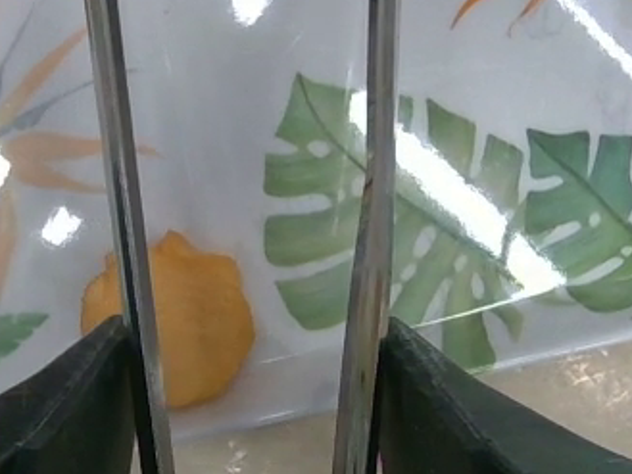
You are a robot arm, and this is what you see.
The spot at <160, 384> lies at roughly 6.9 inches from the camera.
The camera is separated from the spot at <120, 119> by 7.5 inches.
Seen from the camera, the spot at <356, 25> lies at a depth of 7.5 inches.
